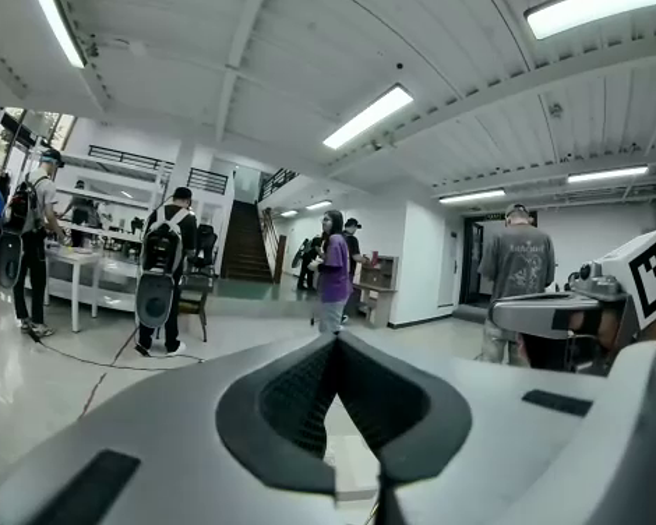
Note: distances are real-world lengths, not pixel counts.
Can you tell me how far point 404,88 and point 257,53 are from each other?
1.382m

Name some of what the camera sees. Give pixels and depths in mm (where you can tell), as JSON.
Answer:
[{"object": "white ribbed ceiling", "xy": [239, 3]}, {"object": "dark staircase", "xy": [251, 247], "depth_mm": 5296}]

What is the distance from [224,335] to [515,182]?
486.5 centimetres

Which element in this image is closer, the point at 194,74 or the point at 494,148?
the point at 194,74

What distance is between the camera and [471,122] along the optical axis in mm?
1808

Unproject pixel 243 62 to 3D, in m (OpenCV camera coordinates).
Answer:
(-0.846, -1.904, 1.407)

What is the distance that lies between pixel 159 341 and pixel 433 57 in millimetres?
3736

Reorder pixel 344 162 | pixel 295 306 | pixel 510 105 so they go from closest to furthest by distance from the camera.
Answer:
1. pixel 510 105
2. pixel 344 162
3. pixel 295 306

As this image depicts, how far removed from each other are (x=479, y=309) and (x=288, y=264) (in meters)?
5.078

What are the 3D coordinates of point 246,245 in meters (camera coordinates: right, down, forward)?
(-2.110, -0.420, 5.233)

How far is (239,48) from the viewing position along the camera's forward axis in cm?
108.5

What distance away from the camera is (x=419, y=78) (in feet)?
4.602

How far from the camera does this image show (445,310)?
459.4cm

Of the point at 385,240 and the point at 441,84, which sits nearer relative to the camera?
the point at 441,84

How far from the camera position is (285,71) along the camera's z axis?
1540 mm

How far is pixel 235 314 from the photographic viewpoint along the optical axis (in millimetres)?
3256

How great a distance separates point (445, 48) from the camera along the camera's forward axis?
1005mm

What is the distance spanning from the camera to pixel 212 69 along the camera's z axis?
147.9cm
